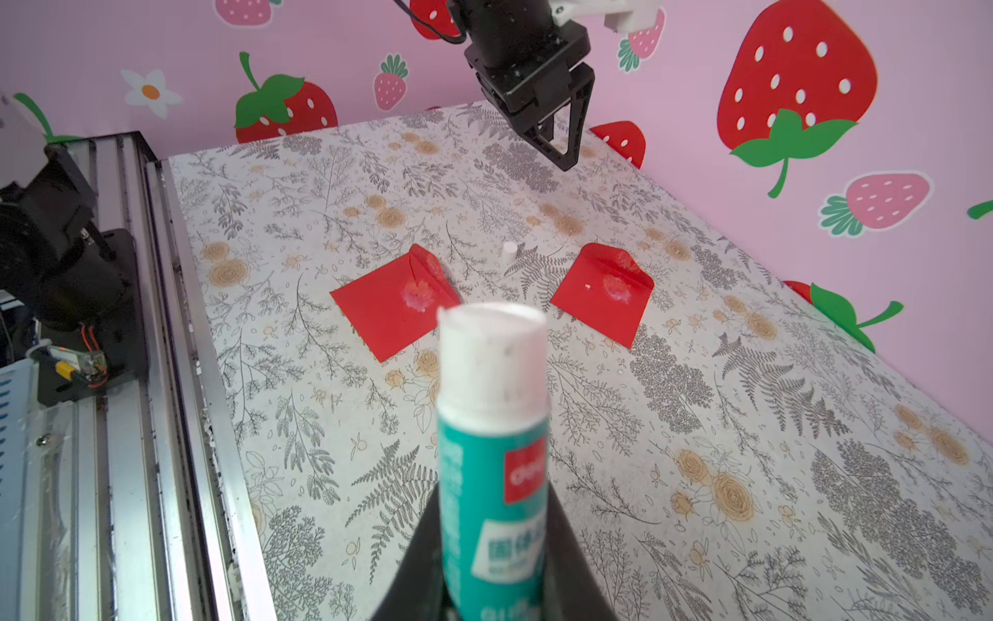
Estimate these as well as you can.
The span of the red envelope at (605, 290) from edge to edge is 10 centimeters.
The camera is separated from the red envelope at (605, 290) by 45 centimeters.
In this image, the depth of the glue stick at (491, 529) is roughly 6 centimeters.
